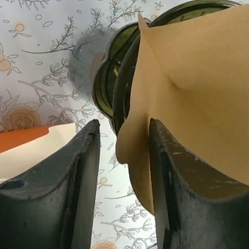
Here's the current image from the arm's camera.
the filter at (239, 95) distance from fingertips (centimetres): 6.9
